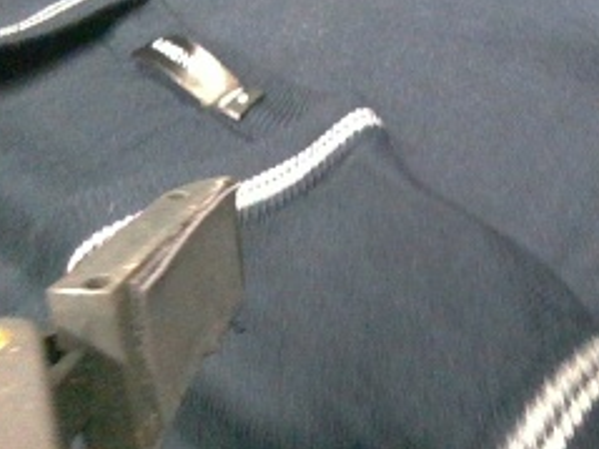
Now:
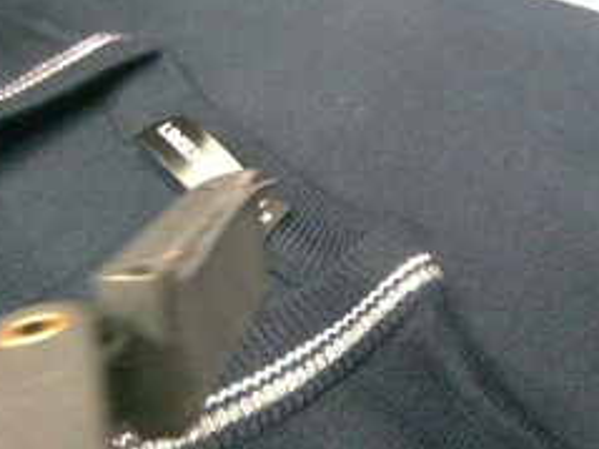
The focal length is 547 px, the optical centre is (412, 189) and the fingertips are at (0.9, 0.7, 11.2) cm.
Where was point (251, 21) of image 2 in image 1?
out of view
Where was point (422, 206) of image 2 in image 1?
[371, 92]
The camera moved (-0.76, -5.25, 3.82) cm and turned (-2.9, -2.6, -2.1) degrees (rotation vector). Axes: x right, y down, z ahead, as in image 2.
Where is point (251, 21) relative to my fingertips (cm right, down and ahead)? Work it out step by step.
In image 1: out of view, so can't triangulate
Depth ≈ 22.6 cm
Right of the camera = (x − centre x) × depth / focal length = (251 − 412) × 22.6 / 547 = -6.7 cm
Down from the camera = (y − centre y) × depth / focal length = (21 − 189) × 22.6 / 547 = -6.9 cm
From the fingertips = (right, down, depth) − fingertips = (-6.7, -6.9, 22.6) − (0.9, 0.7, 11.2) = (-7.6, -7.6, 11.4) cm
Is that point where the fingertips would close? no
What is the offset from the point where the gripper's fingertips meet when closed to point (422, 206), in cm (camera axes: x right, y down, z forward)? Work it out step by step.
In image 1: (371, 92)
Lens distortion: small
With the camera's turn undone = (371, 92) rotated by (2.9, 2.6, 2.1) degrees = (400, 62)
Shift in y = 62 − 206 = -144 px
Pixels from centre = 62 − 189 = -127 px
Depth = (focal length × move down − pixels from centre × move ahead) / shift = (547 × (-5.25) − (-127) × 3.82) / (-144) = (-2871.75 − (-485.14)) / (-144) = -2386.61 / (-144) = 16.6 cm
Right of the camera = (x − centre x) × depth / focal length = (422 − 412) × 16.6 / 547 = 0.3 cm
Down from the camera = (y − centre y) × depth / focal length = (206 − 189) × 16.6 / 547 = 0.5 cm
From the fingertips = (right, down, depth) − fingertips = (0.3, 0.5, 16.6) − (0.9, 0.7, 11.2) = (-0.6, -0.2, 5.4) cm
Is that point where the fingertips would close? no
